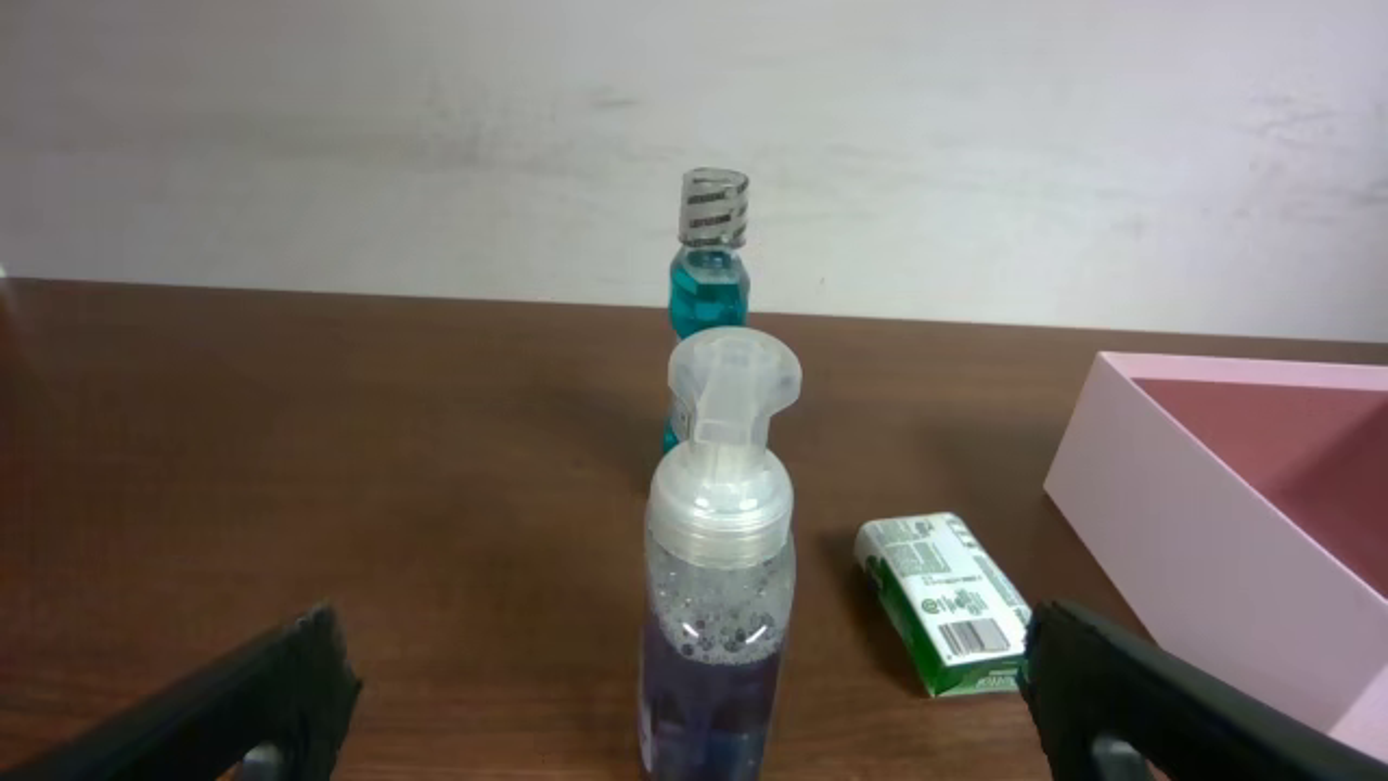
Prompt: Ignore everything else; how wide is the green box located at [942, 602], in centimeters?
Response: Roughly 5.7 centimeters

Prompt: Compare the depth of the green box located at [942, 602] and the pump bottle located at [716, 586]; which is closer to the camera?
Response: The pump bottle

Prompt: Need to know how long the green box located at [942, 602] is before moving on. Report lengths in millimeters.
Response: Roughly 86 millimeters

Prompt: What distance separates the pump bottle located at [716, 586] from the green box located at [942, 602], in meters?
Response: Roughly 0.162 meters

